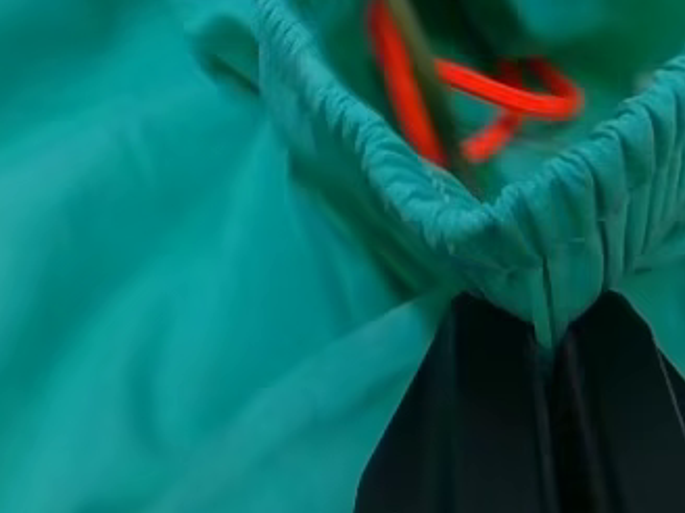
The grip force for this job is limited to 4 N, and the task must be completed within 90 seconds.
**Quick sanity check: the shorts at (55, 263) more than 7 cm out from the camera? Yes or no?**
yes

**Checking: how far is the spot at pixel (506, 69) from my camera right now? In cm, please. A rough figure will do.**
17 cm

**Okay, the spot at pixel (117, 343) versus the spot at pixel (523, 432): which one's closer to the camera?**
the spot at pixel (523, 432)

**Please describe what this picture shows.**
The picture shows a black gripper at the gathered elastic waistband of a teal garment, with a bright orange-red cord visible inside it.

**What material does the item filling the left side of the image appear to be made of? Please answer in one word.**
Fabric

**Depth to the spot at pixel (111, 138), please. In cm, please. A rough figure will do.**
15 cm

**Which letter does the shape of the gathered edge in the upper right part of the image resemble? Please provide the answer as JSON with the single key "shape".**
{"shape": "V"}

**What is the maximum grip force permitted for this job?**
The maximum permitted grip force is 4 N.

